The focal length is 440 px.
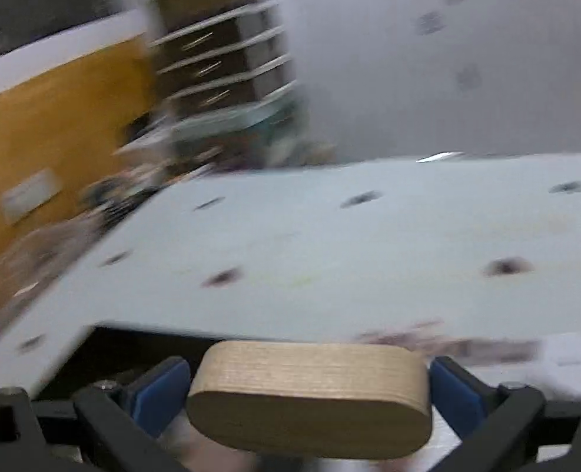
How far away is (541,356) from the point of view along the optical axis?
0.811 ft

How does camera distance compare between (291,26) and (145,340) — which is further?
(291,26)

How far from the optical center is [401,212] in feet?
1.609

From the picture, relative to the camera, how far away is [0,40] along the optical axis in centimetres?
102.5

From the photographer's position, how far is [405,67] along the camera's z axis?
1211mm

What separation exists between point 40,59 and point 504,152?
57.65 inches

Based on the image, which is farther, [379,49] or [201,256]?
[379,49]

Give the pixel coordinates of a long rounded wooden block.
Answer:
[309, 397]

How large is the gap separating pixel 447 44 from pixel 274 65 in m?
0.521

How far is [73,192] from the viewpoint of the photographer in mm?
1262

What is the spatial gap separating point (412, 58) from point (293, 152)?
0.475 metres

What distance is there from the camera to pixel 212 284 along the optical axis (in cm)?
47.5

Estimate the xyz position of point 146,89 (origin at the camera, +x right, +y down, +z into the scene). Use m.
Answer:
(-0.546, -0.557, 1.533)

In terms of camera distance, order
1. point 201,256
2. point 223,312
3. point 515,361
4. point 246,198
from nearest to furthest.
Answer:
point 515,361, point 223,312, point 201,256, point 246,198

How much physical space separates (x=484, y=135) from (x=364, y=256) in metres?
0.977

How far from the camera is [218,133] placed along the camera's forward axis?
1240 millimetres

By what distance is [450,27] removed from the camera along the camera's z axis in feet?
3.572

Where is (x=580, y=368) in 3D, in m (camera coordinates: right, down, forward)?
(0.185, 0.084, 0.227)
